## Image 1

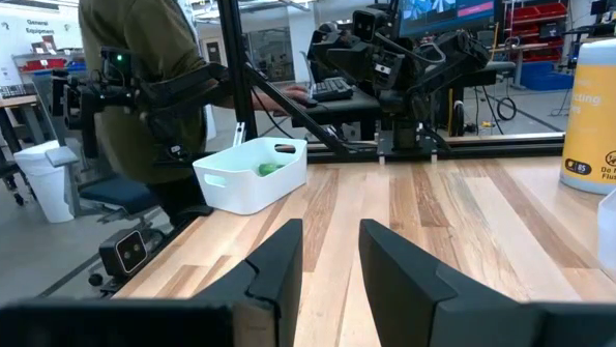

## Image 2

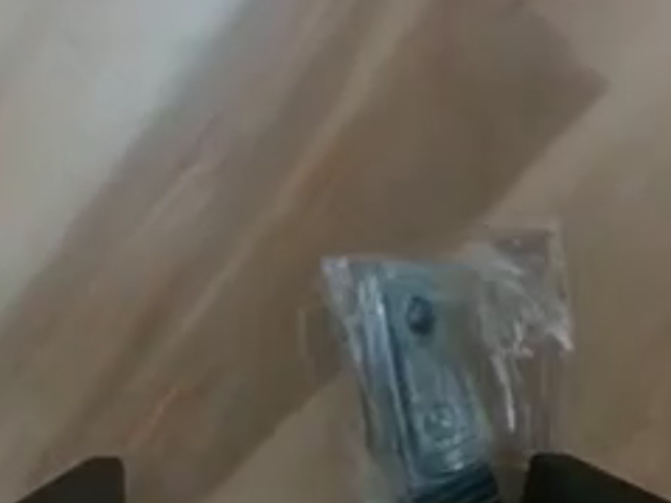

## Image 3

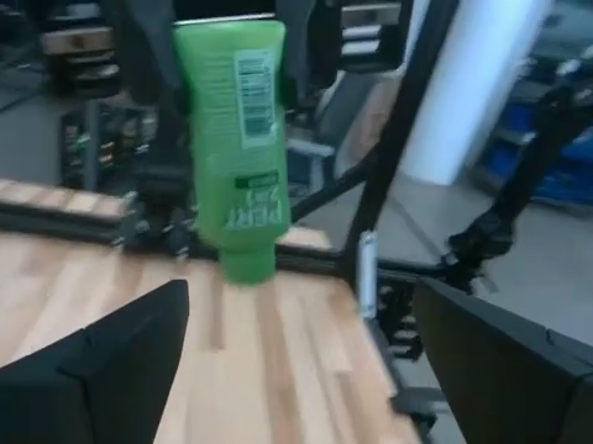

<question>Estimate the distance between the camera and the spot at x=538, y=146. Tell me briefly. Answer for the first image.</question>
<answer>27.5 inches from the camera.</answer>
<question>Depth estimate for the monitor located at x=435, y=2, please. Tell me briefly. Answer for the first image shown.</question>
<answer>That's 44.2 inches.</answer>
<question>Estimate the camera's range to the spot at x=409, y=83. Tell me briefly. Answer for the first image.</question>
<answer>Around 26.6 inches.</answer>
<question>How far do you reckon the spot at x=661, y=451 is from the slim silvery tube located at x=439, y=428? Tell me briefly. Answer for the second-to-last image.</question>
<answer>~1.1 inches</answer>
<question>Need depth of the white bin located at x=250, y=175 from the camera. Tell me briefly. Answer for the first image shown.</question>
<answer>That's 21.3 inches.</answer>
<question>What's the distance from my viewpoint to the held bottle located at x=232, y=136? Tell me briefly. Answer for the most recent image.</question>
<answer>Around 5.3 inches.</answer>
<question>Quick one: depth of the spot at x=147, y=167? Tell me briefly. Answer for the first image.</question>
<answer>I'd estimate 35.7 inches.</answer>
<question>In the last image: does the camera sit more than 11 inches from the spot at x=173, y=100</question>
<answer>nope</answer>
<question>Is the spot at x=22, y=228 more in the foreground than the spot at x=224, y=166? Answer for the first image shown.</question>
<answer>nope</answer>
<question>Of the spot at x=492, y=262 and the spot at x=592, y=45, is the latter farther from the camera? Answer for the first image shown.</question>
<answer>yep</answer>
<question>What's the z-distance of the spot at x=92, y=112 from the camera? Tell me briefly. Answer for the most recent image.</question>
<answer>Estimated at 73.6 inches.</answer>
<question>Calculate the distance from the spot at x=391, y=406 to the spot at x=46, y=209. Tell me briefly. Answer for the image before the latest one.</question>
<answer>Somewhere around 1.8 inches.</answer>
